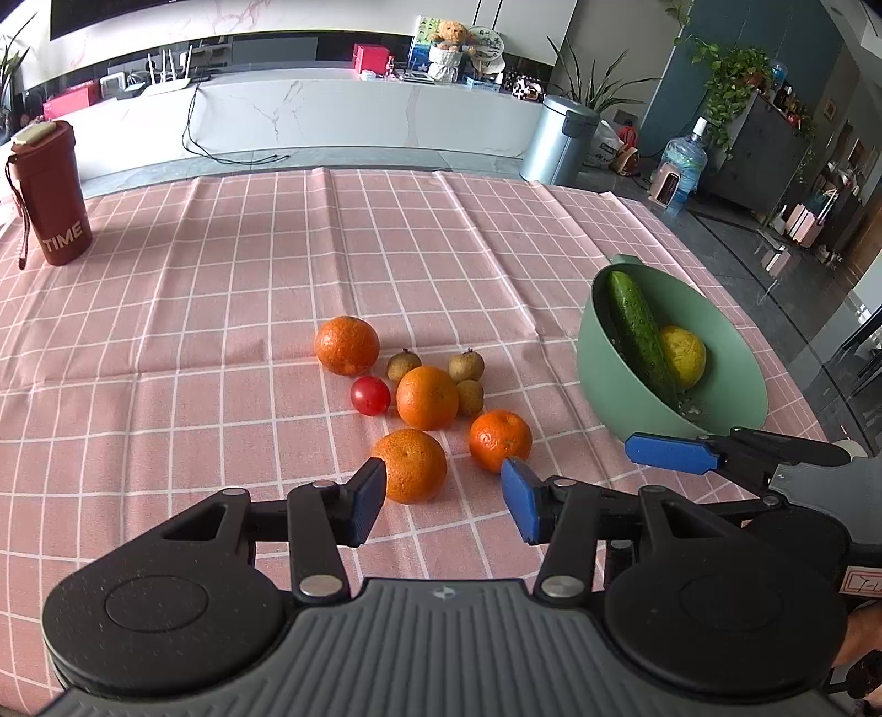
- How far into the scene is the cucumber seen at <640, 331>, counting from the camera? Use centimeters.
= 32.6
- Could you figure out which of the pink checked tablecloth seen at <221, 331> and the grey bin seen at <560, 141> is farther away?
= grey bin
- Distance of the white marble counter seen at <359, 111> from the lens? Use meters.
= 1.406
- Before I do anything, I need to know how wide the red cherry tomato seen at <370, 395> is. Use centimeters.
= 2.9
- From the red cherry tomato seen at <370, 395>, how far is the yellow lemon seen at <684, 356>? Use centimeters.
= 27.9
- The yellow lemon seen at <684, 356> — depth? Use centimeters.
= 33.3
